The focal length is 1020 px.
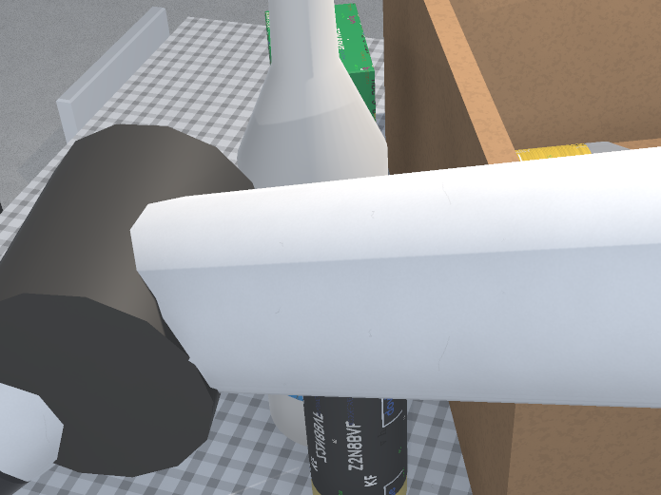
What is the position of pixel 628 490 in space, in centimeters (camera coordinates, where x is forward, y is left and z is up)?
(48.1, -14.1, -11.5)

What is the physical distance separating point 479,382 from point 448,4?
1.046ft

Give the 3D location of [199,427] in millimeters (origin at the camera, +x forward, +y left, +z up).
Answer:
(364, 47, -64)

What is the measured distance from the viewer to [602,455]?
462 millimetres

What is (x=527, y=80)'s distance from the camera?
2.573ft

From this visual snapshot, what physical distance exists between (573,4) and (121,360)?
1.704 ft

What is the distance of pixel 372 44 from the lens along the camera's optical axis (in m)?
0.99

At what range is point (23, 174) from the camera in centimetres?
238.5

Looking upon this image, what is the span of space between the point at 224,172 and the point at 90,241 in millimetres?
74

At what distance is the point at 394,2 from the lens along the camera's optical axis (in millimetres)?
685

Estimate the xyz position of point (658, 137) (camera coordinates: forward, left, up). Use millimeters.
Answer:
(831, -268, 90)

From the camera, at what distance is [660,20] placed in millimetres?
763

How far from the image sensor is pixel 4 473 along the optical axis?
0.38m

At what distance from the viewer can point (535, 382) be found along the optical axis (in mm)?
280

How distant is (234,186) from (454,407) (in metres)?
0.26

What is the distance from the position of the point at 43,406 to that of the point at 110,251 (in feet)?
0.21

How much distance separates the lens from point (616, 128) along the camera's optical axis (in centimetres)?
82.1
